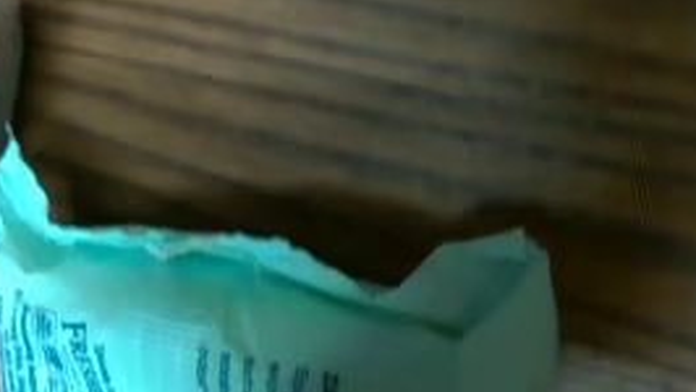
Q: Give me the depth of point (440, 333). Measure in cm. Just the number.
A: 9.2
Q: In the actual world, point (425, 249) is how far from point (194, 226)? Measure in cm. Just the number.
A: 3.4
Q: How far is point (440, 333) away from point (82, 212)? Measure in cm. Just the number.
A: 6.5
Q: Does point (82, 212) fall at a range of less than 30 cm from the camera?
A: yes
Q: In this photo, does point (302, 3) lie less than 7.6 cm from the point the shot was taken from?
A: no
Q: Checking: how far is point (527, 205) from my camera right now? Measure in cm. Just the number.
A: 11.0
